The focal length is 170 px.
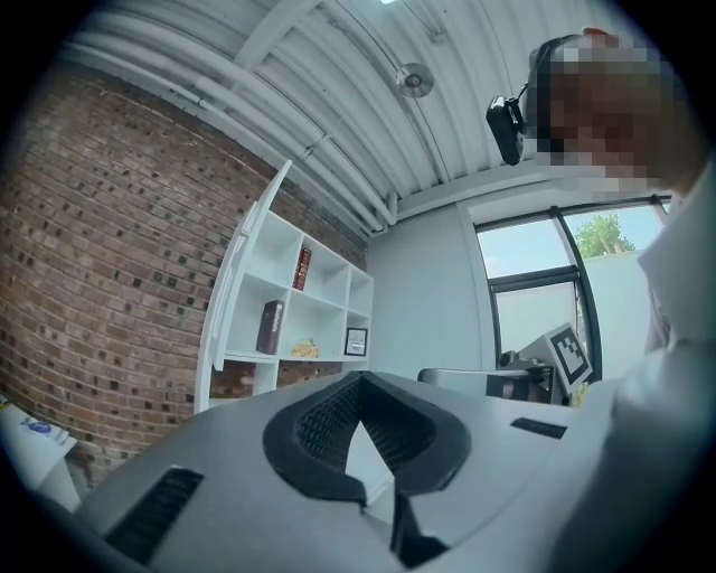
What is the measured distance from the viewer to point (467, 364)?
103.0 cm

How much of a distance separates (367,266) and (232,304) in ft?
5.21

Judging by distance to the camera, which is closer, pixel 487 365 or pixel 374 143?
pixel 487 365

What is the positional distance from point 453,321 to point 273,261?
4.328 ft

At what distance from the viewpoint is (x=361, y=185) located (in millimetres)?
1176

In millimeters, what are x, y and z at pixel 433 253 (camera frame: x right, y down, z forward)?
(681, -303, 1431)

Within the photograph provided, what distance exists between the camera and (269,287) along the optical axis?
2.396 feet

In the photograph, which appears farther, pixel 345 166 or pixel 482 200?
pixel 482 200

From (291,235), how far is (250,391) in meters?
0.89

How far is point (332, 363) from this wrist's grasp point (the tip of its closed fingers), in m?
1.31

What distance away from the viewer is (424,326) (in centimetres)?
129.8

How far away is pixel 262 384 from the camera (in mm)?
665

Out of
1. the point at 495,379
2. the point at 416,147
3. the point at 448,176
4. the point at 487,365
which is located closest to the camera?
the point at 495,379

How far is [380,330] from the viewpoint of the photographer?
59.64 inches

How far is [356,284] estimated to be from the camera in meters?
1.39

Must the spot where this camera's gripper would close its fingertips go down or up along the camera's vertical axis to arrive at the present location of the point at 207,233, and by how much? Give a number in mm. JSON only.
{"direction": "up", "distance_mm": 339}

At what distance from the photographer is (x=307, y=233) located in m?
1.26

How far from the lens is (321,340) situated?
41.74 inches

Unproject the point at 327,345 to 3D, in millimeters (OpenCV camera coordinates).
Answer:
(-193, 369, 1029)

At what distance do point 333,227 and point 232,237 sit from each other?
904 mm

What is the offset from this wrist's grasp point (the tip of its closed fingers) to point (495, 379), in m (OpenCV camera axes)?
(0.114, 0.029, 0.005)

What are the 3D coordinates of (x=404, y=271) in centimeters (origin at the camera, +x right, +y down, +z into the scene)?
(43.9, -14.8, 155.3)

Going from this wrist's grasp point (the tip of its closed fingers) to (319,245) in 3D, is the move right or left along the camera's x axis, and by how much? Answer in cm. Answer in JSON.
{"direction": "left", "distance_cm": 23.2}

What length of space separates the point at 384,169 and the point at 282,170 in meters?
1.27

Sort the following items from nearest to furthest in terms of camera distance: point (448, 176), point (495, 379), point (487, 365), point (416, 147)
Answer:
1. point (495, 379)
2. point (487, 365)
3. point (416, 147)
4. point (448, 176)

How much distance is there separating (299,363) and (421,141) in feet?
6.39

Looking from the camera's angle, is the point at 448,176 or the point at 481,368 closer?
the point at 481,368
